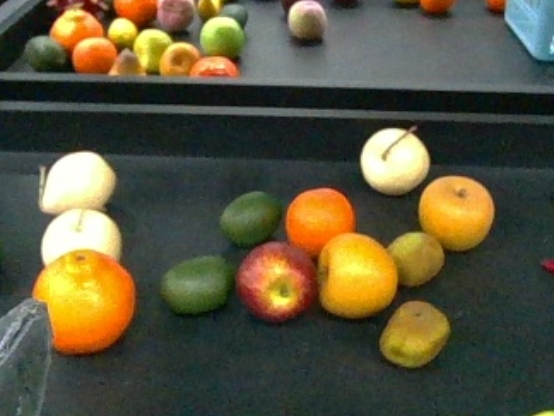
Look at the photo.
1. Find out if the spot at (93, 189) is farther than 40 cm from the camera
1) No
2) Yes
2) Yes
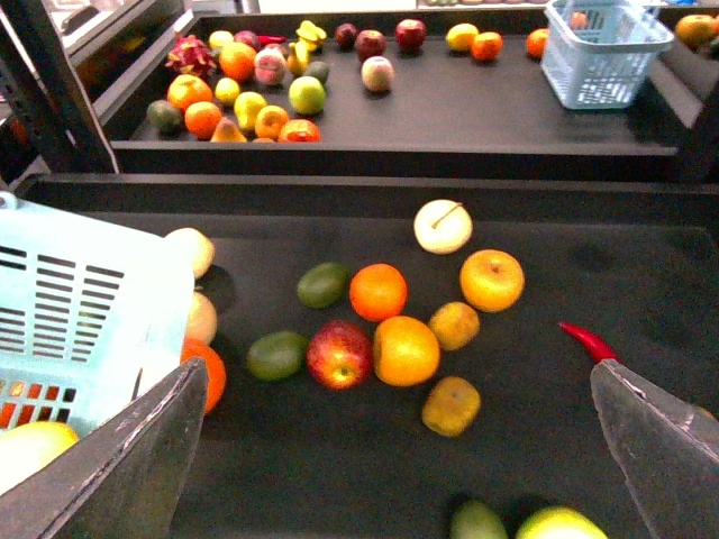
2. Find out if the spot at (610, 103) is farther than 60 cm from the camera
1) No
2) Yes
2) Yes
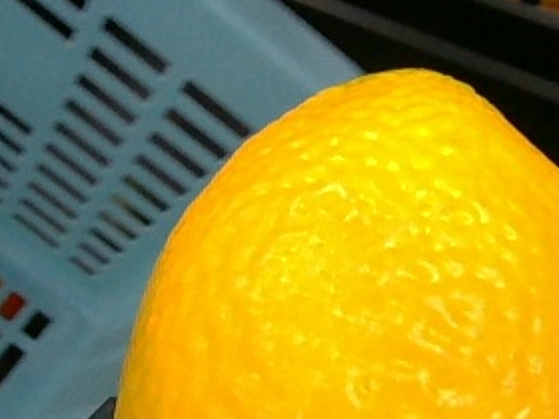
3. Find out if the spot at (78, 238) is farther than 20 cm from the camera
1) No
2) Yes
2) Yes
